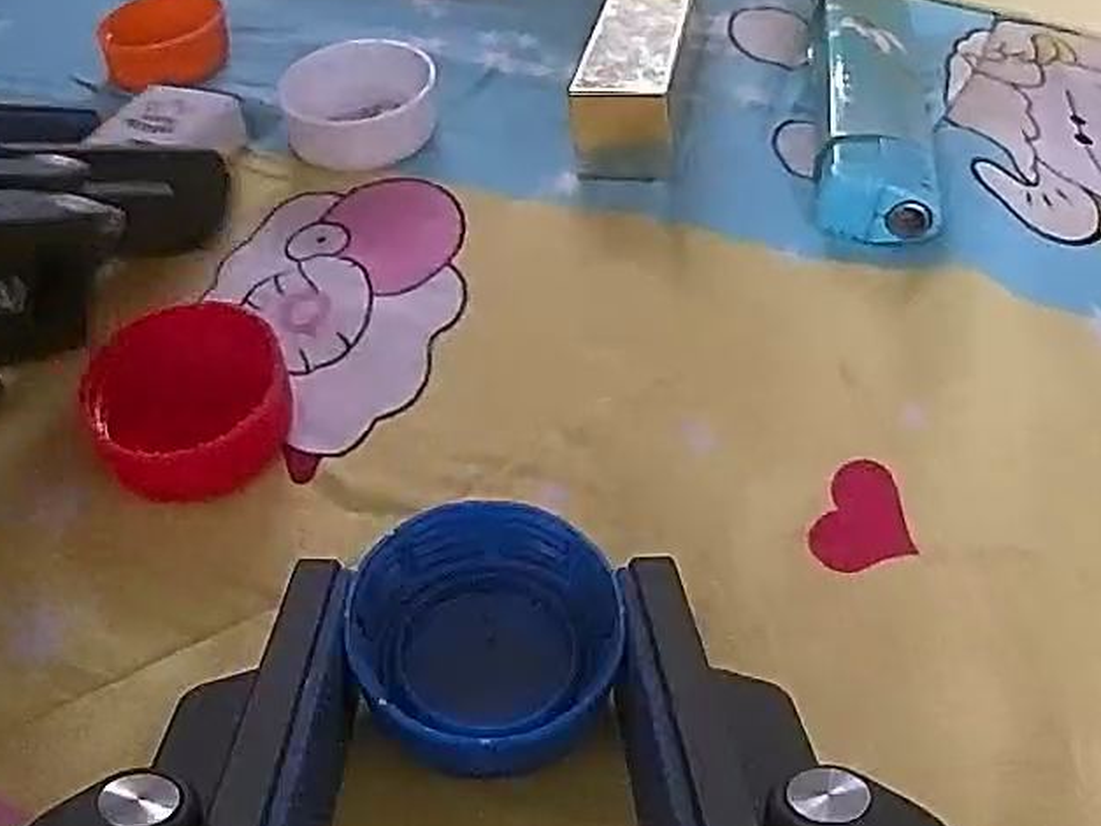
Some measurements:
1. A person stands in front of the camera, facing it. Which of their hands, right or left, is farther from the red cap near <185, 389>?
left
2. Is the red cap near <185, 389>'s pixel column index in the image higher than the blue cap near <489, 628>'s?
no
